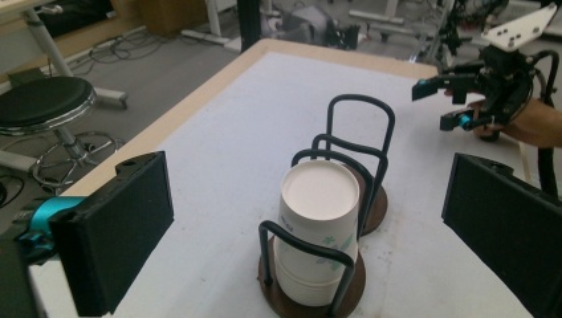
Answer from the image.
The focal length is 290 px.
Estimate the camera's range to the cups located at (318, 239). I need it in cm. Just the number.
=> 19.1
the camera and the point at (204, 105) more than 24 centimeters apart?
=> yes
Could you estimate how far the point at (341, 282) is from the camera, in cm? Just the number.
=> 20.4
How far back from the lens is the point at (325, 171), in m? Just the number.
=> 0.216
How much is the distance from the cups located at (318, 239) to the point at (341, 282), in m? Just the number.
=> 0.042
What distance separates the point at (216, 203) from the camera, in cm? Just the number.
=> 36.4
